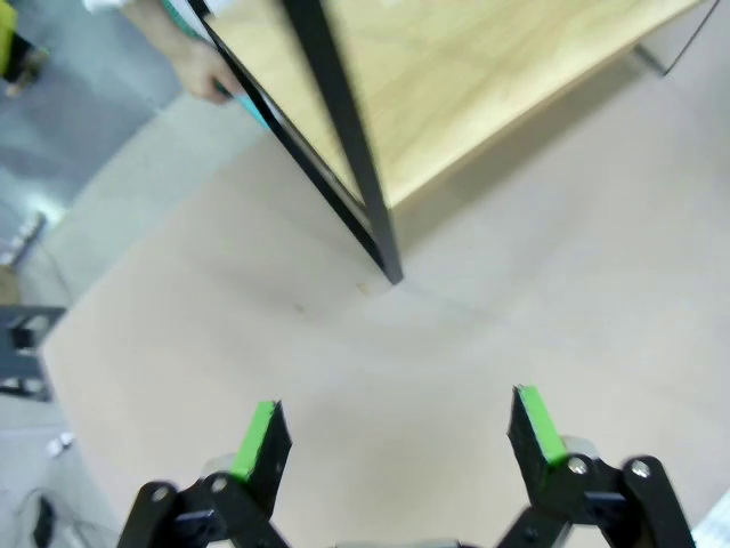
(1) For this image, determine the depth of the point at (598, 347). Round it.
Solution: The depth is 0.32m.
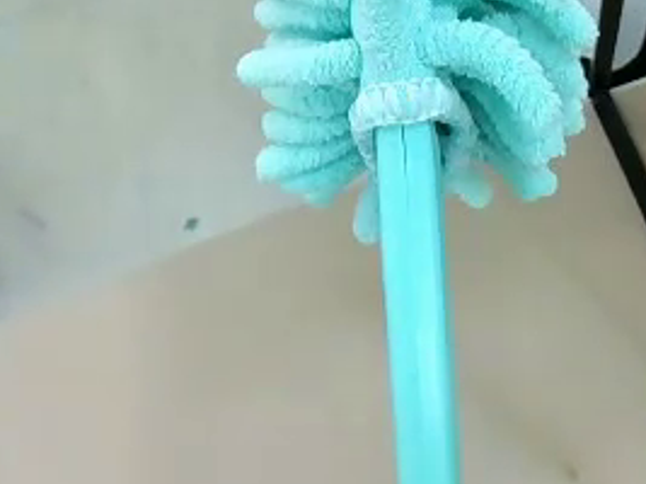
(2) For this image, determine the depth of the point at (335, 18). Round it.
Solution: The depth is 0.14m.
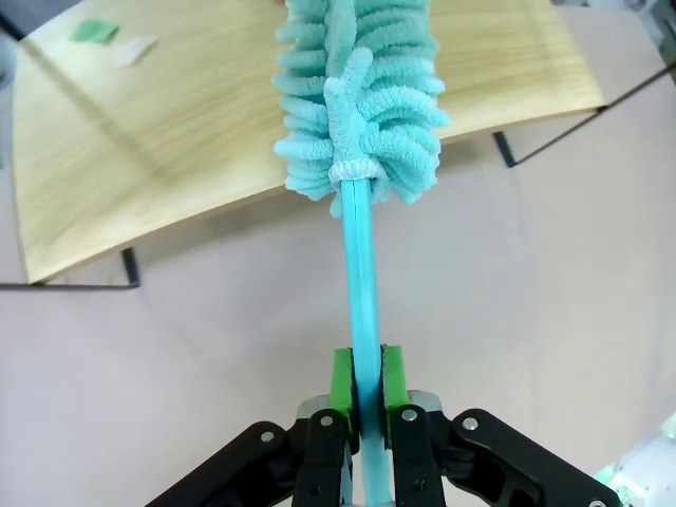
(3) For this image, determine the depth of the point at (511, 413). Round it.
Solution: The depth is 0.35m.
